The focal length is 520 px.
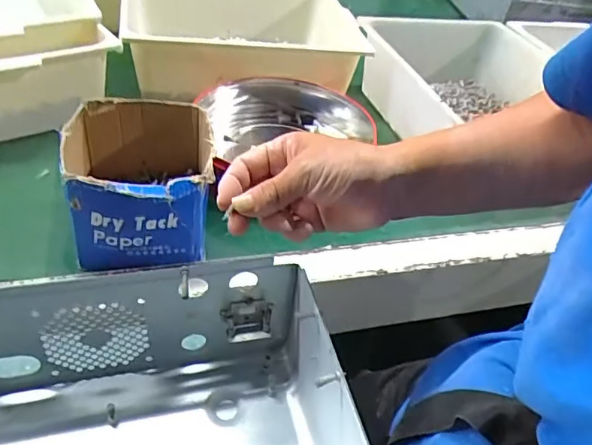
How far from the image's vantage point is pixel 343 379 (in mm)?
318

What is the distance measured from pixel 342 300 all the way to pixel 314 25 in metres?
0.64

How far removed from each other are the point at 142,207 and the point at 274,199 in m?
0.19

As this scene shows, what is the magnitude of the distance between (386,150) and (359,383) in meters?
0.34

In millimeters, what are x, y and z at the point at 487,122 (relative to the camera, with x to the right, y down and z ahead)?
(127, -66, 343)

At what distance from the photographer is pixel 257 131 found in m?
0.78

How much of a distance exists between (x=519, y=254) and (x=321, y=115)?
36.0cm

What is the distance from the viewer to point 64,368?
1.338ft

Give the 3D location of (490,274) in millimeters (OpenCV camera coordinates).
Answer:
(233, 63, 620)

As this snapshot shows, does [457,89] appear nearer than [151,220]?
No

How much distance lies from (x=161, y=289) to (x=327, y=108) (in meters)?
0.54

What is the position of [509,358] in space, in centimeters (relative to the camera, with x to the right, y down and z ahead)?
(13.4, 8.5, 32.3)

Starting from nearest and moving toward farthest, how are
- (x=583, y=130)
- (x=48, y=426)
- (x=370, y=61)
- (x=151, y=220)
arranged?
(x=583, y=130) < (x=48, y=426) < (x=151, y=220) < (x=370, y=61)

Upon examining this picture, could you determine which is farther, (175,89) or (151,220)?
(175,89)

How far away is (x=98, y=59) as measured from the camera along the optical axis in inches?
26.20

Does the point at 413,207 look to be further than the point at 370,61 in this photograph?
No

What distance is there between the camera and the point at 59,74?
0.64 meters

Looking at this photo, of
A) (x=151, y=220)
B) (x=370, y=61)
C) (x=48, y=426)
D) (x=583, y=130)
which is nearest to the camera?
(x=583, y=130)

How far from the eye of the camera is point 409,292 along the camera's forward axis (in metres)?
0.59

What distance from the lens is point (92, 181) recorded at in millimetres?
449

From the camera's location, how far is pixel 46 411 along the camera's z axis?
398 millimetres

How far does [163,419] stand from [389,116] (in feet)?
1.91

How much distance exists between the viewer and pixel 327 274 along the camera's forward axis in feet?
1.79
